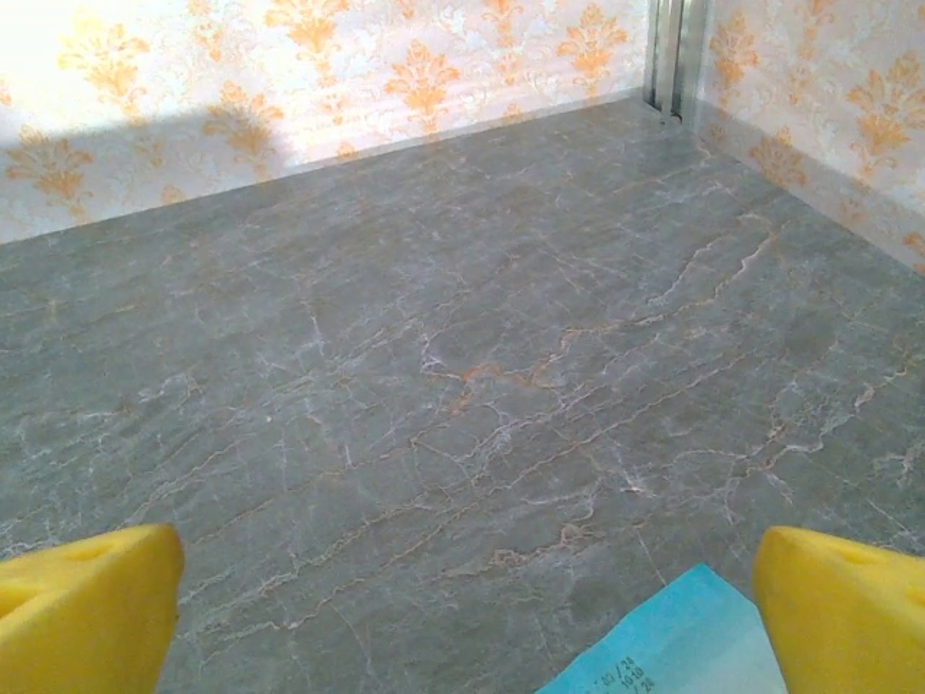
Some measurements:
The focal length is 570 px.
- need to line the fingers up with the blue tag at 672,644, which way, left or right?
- right
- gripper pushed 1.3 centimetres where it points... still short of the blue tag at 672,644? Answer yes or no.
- yes
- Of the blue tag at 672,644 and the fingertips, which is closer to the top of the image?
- the fingertips
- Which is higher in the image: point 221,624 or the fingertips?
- the fingertips
